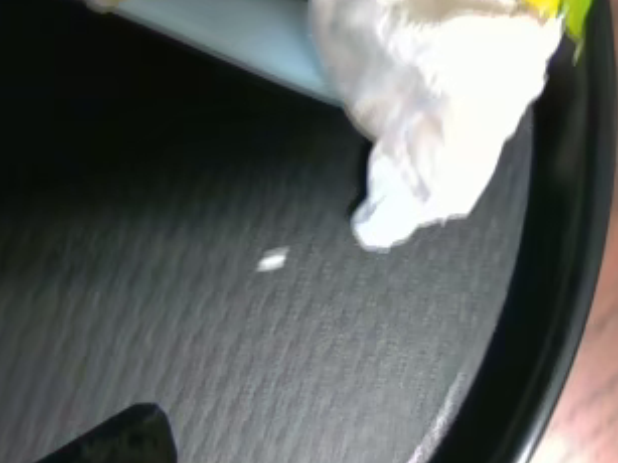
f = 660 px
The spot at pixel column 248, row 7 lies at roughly 16.0 cm from the camera.
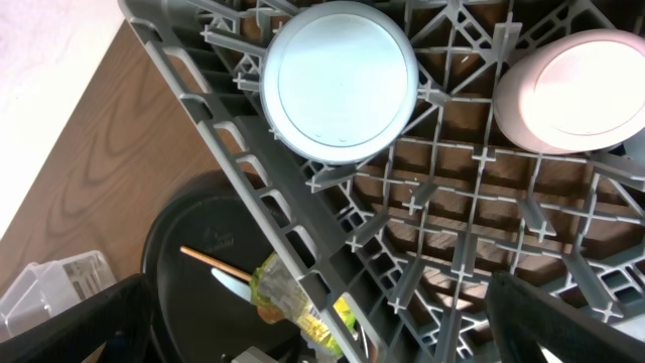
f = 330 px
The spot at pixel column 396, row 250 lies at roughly 32.2 cm from the camera.
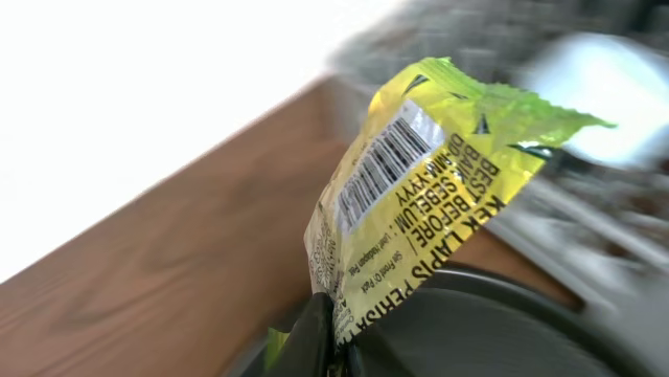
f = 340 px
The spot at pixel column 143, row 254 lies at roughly 37.1 cm from the camera.
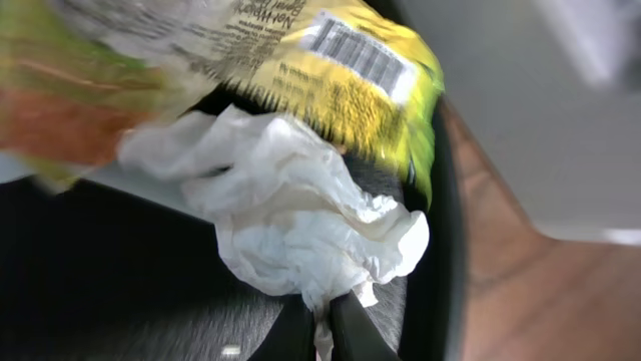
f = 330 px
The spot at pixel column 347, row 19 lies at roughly 9.4 cm from the camera.
